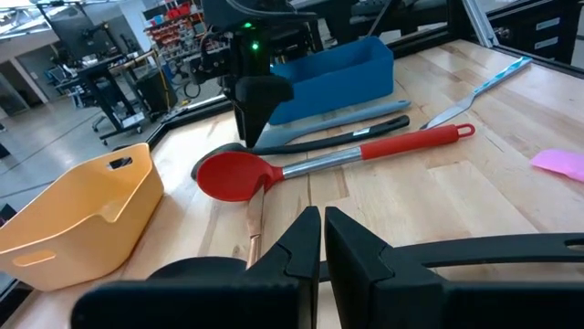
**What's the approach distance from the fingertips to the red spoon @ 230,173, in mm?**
Estimated 258 mm.

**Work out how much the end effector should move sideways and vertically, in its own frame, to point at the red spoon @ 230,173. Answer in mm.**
It's 94 mm left and 82 mm down in the gripper's frame.

